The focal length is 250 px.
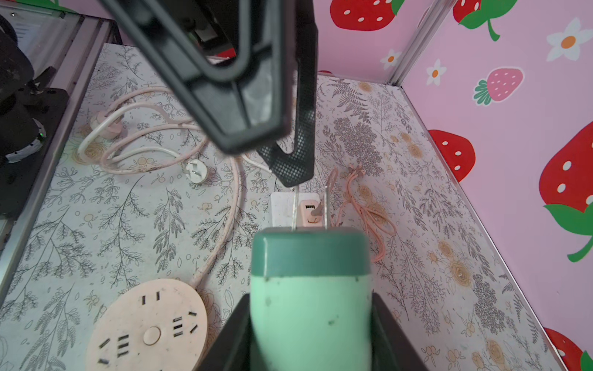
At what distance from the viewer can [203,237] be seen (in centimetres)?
35.0

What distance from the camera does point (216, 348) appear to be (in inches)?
2.81

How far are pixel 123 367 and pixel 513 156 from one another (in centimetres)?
66.3

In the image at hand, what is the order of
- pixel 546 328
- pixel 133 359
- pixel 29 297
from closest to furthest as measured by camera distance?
1. pixel 133 359
2. pixel 29 297
3. pixel 546 328

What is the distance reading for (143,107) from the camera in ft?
1.421

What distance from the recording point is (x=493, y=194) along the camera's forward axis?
507 millimetres

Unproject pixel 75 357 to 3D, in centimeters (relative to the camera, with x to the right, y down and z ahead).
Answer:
(-21.1, 15.3, 26.4)

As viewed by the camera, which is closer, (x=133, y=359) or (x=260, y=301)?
(x=260, y=301)

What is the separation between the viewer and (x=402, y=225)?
0.448 m

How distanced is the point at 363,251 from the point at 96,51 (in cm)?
60.2

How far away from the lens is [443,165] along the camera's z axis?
56.7cm

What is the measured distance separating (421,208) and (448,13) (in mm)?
480

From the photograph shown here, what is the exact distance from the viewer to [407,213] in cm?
46.4

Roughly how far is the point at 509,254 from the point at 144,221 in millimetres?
645

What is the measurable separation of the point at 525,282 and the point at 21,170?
2.646 feet

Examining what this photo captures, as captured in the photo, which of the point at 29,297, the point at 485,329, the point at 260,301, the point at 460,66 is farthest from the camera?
the point at 460,66

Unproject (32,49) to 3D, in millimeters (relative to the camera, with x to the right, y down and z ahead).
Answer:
(-444, -217, 434)

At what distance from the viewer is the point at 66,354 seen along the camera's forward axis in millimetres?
264

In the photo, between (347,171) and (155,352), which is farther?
(347,171)

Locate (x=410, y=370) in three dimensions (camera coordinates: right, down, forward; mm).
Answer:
(28, 42, 61)

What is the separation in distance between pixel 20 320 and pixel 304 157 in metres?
0.338

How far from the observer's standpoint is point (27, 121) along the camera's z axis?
1.069 feet

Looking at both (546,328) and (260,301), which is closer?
(260,301)
